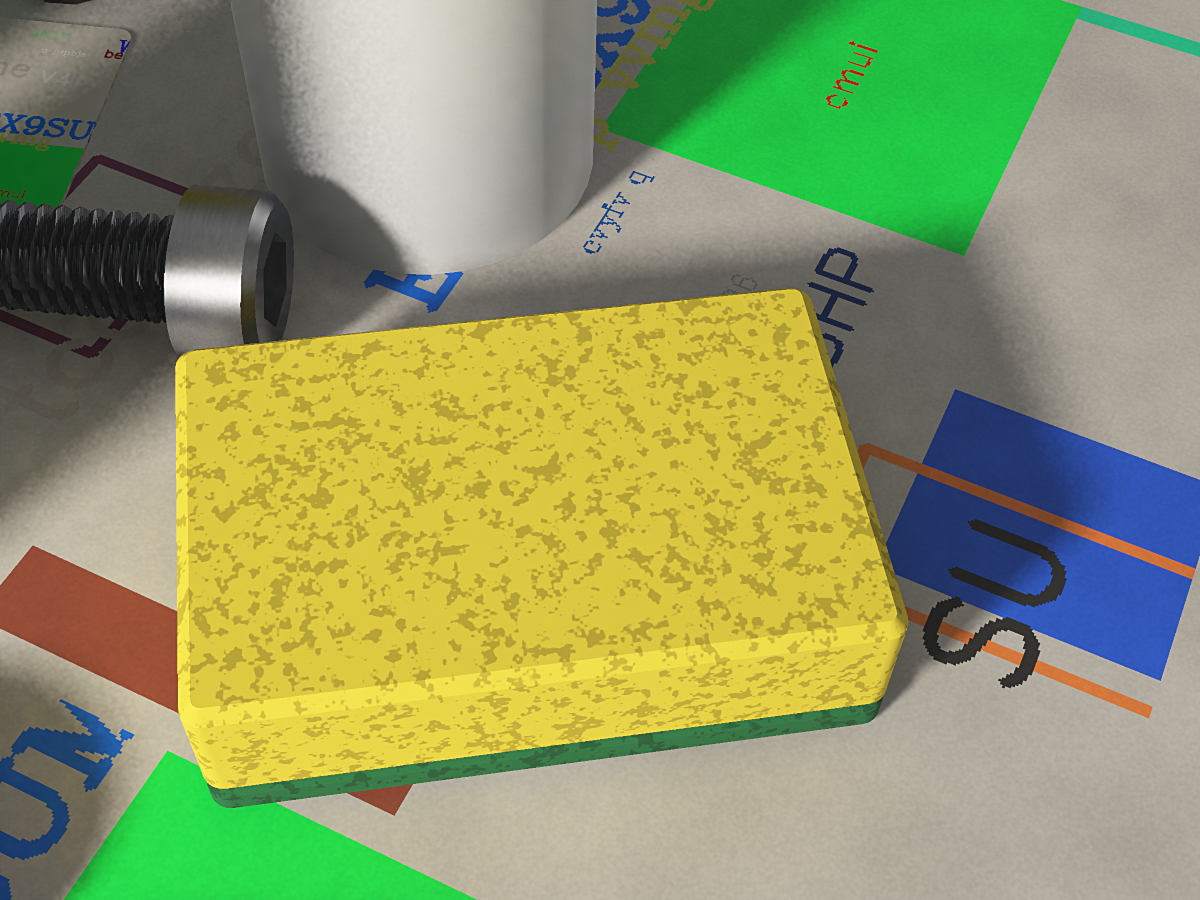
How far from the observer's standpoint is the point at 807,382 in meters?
0.265

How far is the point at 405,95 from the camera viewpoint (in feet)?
0.918

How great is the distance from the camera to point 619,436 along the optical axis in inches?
10.14

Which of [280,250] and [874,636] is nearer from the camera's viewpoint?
[874,636]

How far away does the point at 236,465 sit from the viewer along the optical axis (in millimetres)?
253

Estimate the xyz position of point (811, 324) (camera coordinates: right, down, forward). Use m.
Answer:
(0.035, -0.021, 0.272)

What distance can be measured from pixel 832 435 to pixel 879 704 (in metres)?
0.043

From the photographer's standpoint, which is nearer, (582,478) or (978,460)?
(582,478)

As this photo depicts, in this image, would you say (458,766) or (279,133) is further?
(279,133)

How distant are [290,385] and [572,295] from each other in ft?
0.232

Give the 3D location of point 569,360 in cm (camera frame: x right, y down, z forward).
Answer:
(-0.5, -1.4, 26.6)

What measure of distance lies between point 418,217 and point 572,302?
1.30 inches

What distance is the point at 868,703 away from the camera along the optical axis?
25.6 centimetres

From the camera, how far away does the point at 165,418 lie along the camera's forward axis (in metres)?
0.295

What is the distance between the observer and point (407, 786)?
0.255 metres

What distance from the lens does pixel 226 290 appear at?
0.279 metres

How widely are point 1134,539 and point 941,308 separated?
0.058 meters

